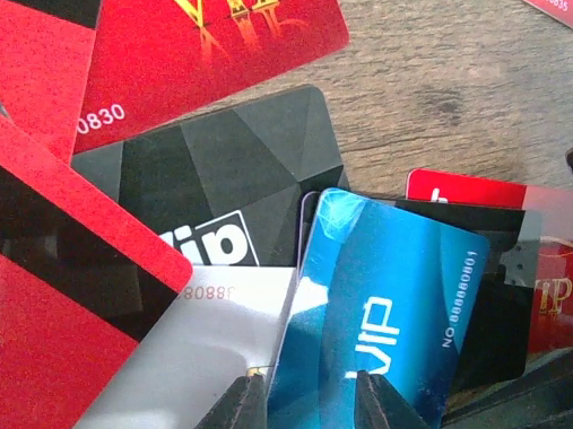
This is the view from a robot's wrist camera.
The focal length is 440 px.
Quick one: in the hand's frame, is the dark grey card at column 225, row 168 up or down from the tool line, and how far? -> 1.8 inches up
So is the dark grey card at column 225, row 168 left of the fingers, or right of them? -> left
